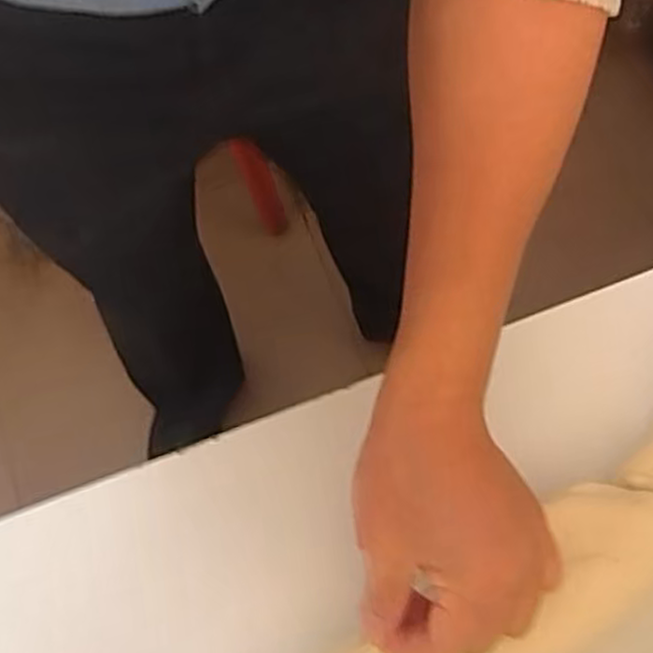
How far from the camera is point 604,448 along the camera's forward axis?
1.601 feet

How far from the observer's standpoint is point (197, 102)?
57.6 cm

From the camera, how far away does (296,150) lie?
2.633 feet

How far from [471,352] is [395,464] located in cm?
5.9

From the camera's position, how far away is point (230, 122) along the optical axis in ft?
1.979

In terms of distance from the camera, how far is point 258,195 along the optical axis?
130.6 cm

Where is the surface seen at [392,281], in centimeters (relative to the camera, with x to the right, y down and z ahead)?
(10.3, -5.9, 105.8)

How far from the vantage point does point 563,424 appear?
50.9 cm

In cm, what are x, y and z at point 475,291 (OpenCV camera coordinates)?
(6.7, -1.4, 31.7)

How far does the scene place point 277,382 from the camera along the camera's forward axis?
126.3 centimetres

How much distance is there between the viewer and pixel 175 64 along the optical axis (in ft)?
1.803

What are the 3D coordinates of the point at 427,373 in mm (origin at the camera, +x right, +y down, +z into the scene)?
(46, 22, 319)

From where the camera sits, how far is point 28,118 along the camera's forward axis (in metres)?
0.543
